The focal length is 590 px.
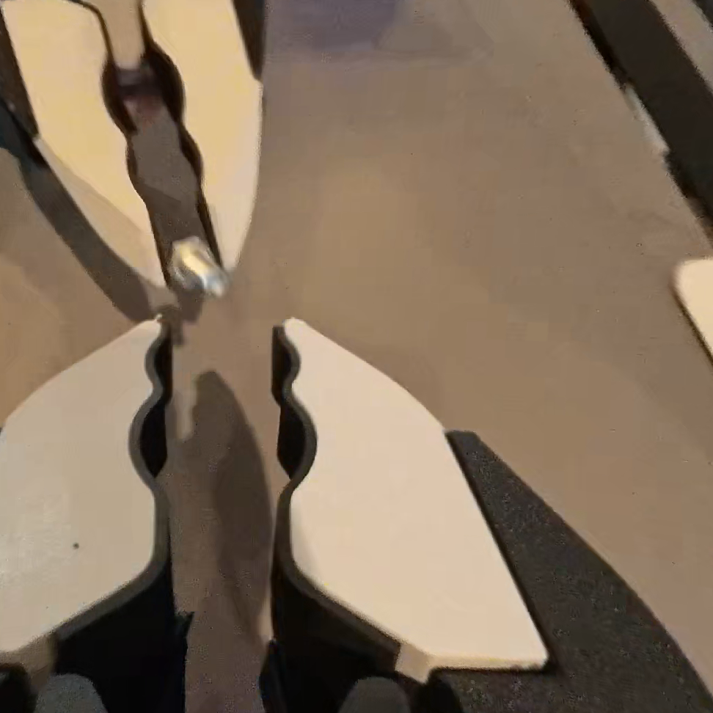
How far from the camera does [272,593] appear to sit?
0.817ft

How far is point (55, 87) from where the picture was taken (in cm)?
15.9

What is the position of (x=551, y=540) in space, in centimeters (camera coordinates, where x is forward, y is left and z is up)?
(8.1, -2.3, -2.4)

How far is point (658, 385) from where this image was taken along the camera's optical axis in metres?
0.42

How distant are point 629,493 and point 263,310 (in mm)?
227

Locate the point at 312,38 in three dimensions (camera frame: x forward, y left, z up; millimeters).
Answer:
(415, 35, 217)

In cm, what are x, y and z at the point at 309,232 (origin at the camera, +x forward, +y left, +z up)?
(34.3, 3.1, 7.0)

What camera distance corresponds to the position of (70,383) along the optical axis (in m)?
0.10

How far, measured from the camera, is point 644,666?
0.07 m

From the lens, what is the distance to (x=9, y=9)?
15.6 cm

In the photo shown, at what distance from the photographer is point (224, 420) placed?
0.27 m

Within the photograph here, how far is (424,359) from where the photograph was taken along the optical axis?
1.123 feet

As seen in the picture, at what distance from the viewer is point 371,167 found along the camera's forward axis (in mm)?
388
